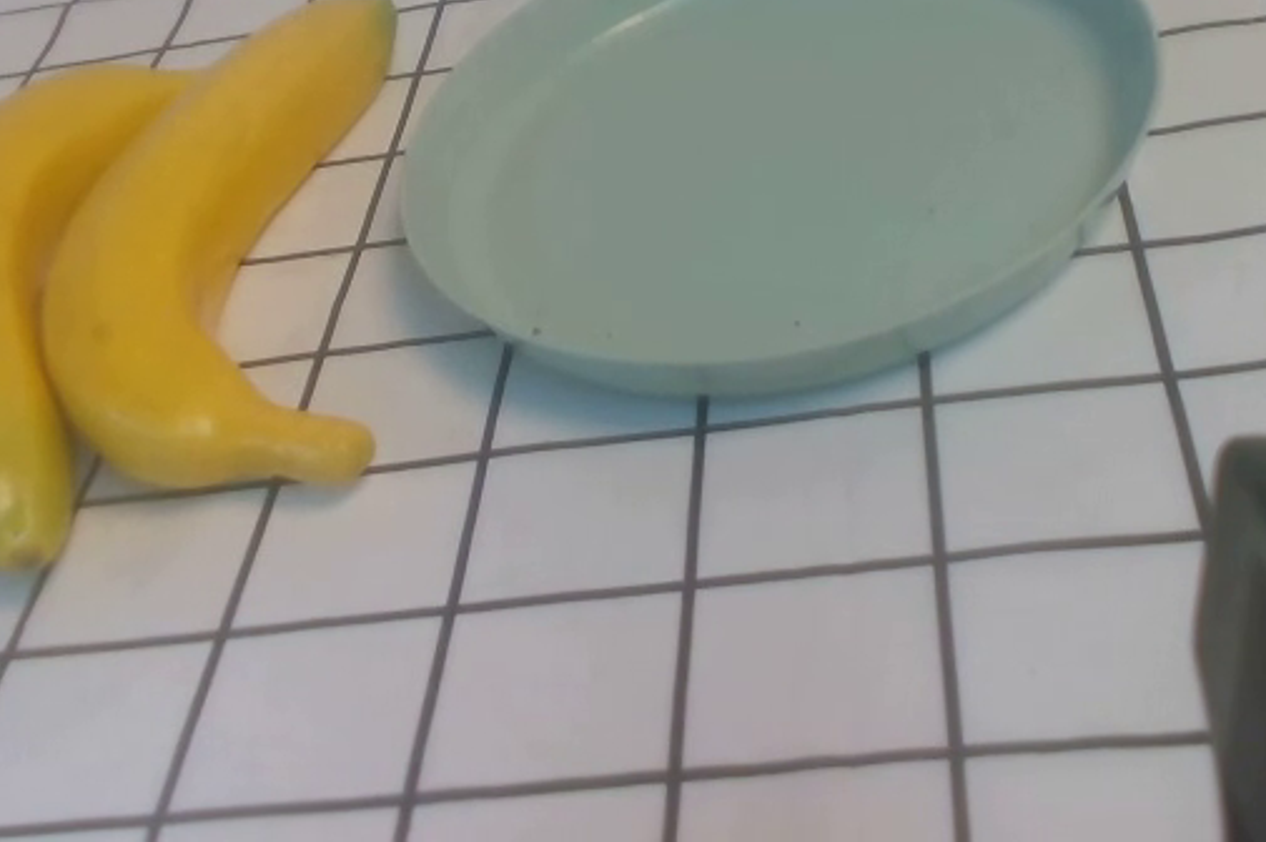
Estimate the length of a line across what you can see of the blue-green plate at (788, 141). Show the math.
Physical span ≈ 19.4 cm
Opposite edges: (411, 236), (1157, 60)
Span in pixels = √((1157 - 411)² + (236 - 60)²) = 766 px
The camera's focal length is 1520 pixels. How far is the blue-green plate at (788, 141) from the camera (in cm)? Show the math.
Distance from the camera = focal length · physical span / span in pixels = 1520 · 19.4 / 766 = 38.5 cm
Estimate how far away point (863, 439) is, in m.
0.327
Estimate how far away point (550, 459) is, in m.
0.343
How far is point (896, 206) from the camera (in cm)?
37.8
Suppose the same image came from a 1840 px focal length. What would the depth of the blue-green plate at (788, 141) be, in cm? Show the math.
Distance from the camera = focal length · physical span / span in pixels = 1840 · 19.4 / 766 = 46.6 cm
